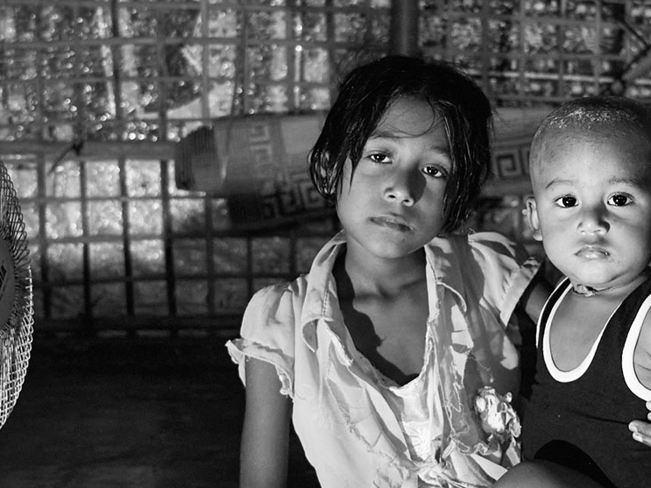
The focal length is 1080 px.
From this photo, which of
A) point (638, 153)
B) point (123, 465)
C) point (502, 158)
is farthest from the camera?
point (502, 158)

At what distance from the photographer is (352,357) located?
1855 millimetres

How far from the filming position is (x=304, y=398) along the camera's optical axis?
1874 millimetres

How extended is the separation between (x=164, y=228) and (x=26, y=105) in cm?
90

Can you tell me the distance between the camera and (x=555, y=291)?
6.03ft

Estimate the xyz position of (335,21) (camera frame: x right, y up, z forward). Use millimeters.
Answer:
(53, 1122, 5483)

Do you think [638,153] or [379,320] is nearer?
[638,153]

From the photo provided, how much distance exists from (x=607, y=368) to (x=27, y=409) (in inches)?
122

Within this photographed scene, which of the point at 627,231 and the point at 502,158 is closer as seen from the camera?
the point at 627,231

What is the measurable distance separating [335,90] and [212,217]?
2.94ft

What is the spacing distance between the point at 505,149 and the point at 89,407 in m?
2.26

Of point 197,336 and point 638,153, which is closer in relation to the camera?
point 638,153

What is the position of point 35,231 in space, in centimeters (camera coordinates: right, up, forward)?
(-145, 6, 558)

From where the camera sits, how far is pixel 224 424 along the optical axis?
13.0 feet

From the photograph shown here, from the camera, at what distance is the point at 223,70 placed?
5.54 metres

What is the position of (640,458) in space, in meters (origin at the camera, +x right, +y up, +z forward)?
(0.48, -0.33, 1.61)

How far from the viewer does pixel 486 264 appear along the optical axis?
2.07 m

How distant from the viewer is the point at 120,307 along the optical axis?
5665mm

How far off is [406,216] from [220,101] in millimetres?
3824

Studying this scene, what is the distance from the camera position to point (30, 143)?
18.1 ft

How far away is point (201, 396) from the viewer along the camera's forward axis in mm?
4563

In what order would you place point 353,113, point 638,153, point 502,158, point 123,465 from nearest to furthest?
point 638,153, point 353,113, point 123,465, point 502,158

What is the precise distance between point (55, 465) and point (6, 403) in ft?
5.11
